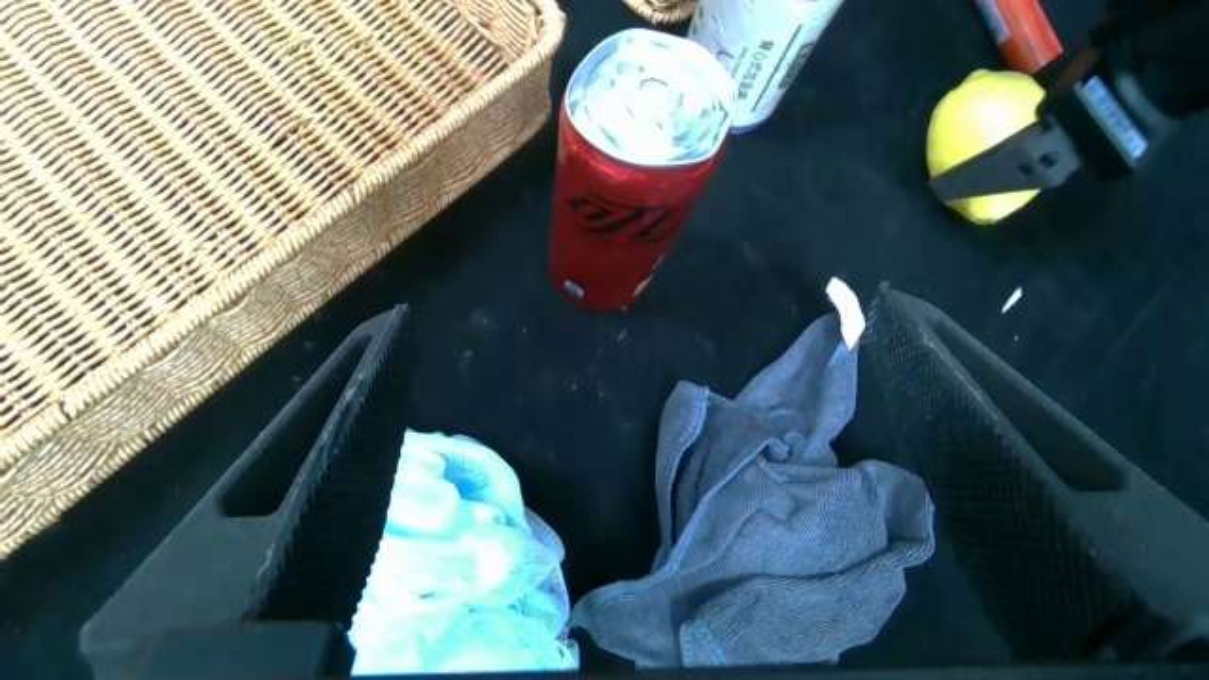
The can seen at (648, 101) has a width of 5.0 centimetres.
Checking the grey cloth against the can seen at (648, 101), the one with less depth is the can.
